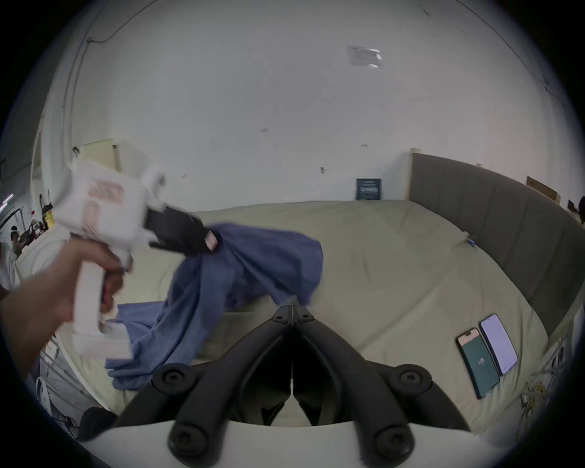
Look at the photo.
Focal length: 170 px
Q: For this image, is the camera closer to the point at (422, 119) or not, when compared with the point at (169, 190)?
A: yes
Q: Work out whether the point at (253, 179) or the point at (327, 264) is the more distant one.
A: the point at (253, 179)
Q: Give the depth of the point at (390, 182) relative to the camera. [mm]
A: 1010 millimeters
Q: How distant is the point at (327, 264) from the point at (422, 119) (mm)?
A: 1197 millimeters
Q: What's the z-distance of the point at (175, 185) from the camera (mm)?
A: 1098 millimeters
